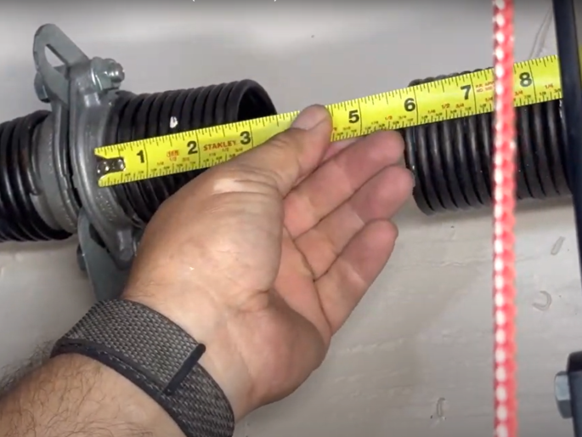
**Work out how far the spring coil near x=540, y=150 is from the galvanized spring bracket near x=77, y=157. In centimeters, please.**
21.3 centimeters

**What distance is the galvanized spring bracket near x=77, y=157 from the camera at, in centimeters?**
59.7 centimeters

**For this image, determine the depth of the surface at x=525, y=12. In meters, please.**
0.648 meters

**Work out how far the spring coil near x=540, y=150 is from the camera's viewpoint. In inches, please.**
22.4 inches

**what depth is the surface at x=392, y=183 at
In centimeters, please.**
57.8 centimeters

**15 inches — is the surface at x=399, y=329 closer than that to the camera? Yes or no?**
no

